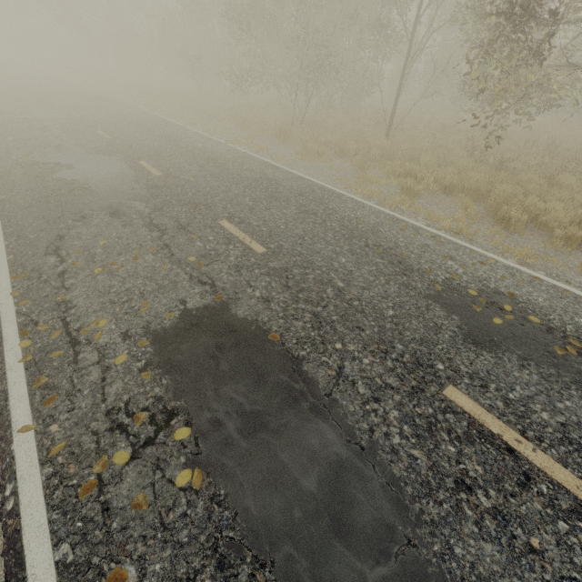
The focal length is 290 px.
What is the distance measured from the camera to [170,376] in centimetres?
326

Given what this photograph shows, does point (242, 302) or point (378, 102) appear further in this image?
point (378, 102)

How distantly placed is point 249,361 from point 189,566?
1.78 meters

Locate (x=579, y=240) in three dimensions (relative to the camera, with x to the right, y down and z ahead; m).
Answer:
(6.13, -1.07, 6.18)

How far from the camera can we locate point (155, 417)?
2912 mm

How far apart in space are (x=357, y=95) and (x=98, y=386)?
20239 millimetres

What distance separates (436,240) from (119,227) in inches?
252

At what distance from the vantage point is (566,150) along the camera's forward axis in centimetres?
1152

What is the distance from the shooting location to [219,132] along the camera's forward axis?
43.9ft

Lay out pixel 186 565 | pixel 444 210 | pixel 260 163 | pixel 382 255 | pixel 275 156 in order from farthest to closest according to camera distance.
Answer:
pixel 275 156 → pixel 260 163 → pixel 444 210 → pixel 382 255 → pixel 186 565

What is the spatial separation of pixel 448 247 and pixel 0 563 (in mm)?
7046

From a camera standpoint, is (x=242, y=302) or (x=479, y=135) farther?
(x=479, y=135)

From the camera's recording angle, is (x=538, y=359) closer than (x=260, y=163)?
Yes

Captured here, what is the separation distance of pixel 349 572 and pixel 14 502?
108 inches

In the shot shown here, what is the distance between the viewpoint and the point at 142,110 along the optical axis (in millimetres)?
16375

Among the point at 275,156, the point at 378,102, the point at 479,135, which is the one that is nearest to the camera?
the point at 275,156

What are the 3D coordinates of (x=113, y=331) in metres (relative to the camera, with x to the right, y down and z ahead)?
(-2.30, 0.52, 3.76)

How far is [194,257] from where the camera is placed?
500 centimetres

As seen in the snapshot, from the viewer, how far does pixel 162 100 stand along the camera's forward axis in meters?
19.8

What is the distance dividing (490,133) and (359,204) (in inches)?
172

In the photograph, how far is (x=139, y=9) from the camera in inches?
1182

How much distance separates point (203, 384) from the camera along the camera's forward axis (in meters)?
3.20
